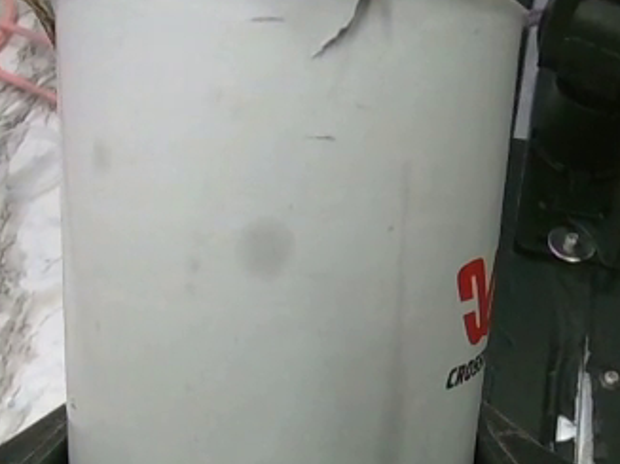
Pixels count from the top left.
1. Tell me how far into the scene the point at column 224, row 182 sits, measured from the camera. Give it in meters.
0.079 m
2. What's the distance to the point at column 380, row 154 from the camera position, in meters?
0.080 m
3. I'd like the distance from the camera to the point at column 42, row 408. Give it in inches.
16.0 in
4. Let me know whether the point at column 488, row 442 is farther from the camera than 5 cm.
Yes
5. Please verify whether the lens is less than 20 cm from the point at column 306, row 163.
Yes
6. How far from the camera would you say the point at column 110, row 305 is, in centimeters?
8.7 cm
